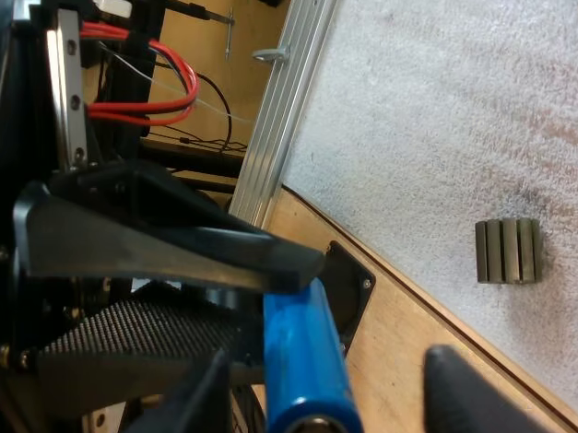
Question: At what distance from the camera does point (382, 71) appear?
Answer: Estimated at 53.6cm.

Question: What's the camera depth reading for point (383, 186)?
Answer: I'd say 51.5cm.

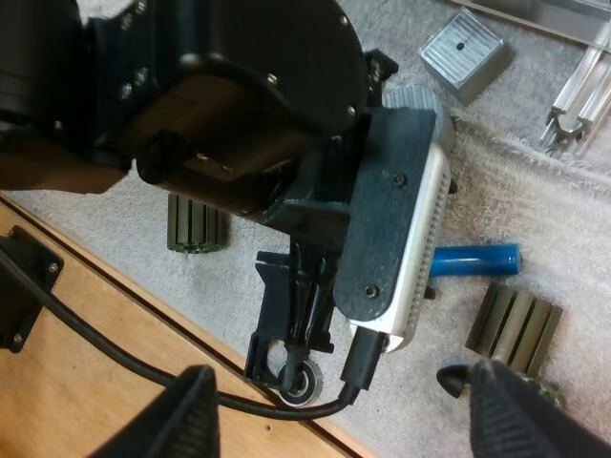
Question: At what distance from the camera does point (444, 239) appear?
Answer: Estimated at 37.0cm.

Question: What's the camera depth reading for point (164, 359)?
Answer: I'd say 44.5cm.

